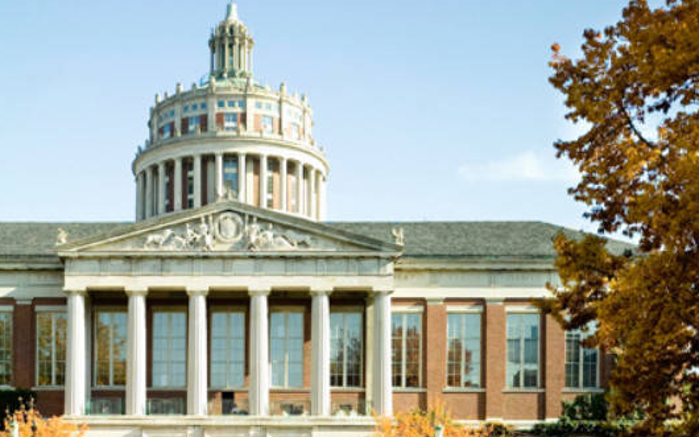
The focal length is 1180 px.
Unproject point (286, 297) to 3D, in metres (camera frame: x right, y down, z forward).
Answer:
(-3.60, 4.48, 66.87)

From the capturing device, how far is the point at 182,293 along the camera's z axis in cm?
6631

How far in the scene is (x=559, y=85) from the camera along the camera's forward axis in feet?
96.8

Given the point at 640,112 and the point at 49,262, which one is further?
the point at 49,262

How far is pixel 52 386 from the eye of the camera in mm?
64756

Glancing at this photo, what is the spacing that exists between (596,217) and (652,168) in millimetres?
1965

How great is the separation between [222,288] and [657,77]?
40073mm

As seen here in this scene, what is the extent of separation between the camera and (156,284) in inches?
2489

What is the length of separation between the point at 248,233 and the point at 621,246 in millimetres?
22797

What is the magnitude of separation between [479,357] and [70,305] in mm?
22663

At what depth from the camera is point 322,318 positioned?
63.7m

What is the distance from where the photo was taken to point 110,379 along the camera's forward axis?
65.5 meters

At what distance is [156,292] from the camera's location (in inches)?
2592

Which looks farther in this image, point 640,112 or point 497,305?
point 497,305

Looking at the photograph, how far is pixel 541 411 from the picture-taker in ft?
216

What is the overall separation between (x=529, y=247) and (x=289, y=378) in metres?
15.4

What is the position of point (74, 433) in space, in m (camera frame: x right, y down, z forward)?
(-13.52, 10.59, 57.12)

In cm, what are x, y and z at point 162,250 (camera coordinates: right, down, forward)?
(-1012, 172, 6326)

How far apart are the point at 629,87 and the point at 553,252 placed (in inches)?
1552

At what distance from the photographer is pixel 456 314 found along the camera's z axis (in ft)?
219
